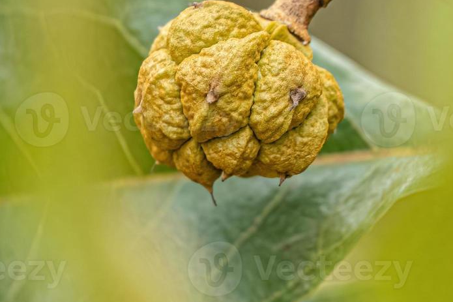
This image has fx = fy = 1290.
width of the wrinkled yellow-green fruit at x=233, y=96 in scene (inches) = 0.8
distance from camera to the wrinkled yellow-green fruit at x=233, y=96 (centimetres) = 13.0
